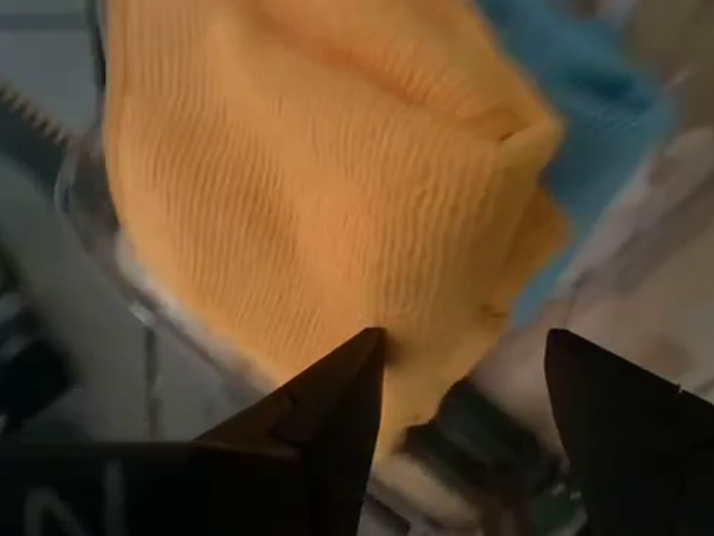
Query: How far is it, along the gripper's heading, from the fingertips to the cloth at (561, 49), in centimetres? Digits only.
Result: 5
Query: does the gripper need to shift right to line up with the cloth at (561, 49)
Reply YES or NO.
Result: YES
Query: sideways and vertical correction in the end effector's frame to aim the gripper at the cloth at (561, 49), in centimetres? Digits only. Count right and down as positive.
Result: [3, -7]
